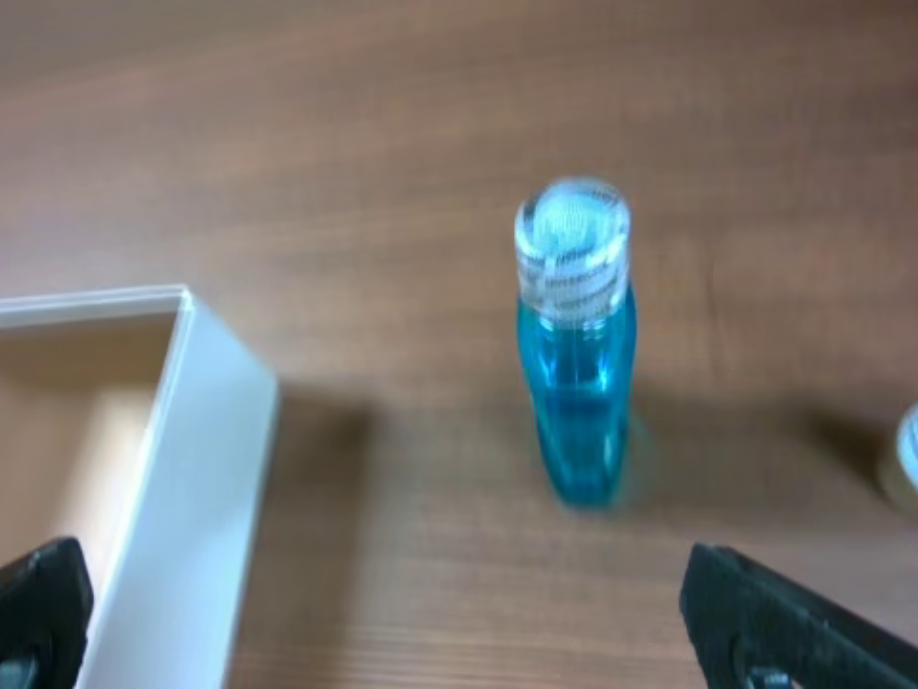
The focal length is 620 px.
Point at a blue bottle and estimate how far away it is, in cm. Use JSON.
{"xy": [570, 228], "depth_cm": 16.9}
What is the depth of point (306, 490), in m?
0.342
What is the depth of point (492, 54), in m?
0.474
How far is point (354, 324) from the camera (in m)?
0.389
